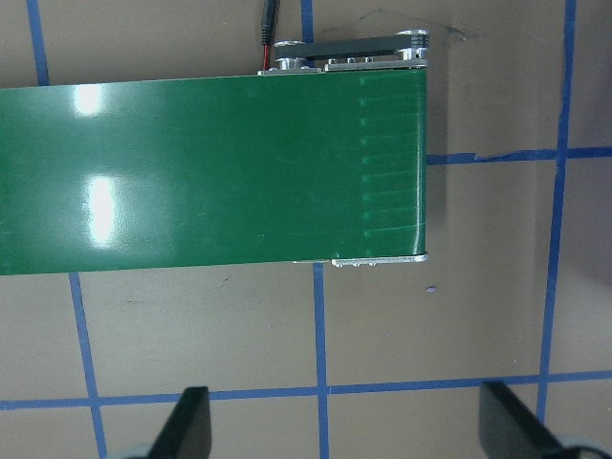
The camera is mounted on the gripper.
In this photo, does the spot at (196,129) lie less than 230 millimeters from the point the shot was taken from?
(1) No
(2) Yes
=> (1)
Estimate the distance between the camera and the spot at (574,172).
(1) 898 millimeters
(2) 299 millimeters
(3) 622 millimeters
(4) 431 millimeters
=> (4)
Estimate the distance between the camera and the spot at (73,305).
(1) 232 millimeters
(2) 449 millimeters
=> (2)
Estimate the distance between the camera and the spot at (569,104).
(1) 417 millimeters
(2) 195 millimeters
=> (1)
